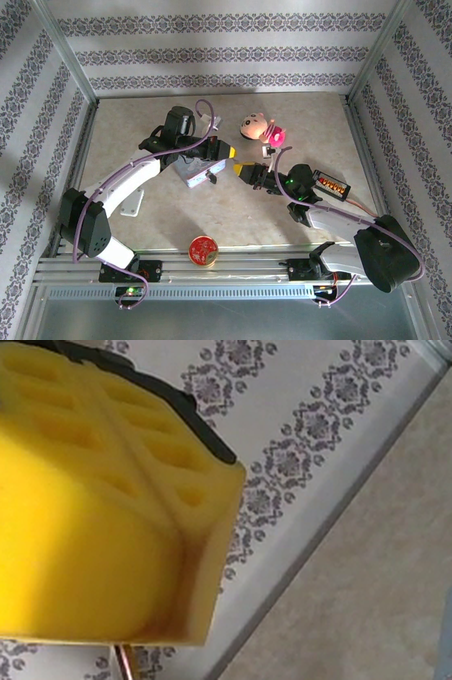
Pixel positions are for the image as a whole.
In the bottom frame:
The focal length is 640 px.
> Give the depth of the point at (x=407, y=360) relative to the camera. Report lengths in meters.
Approximately 0.857 m.
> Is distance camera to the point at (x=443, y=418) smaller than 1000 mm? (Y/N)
Y
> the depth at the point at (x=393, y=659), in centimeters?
Roughly 48.9 cm from the viewpoint.
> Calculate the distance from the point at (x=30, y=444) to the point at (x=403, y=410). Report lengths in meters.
approx 0.819 m
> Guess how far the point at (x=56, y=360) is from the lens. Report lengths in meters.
Close to 0.118 m.
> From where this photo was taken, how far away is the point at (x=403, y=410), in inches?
I'd estimate 33.7 in.
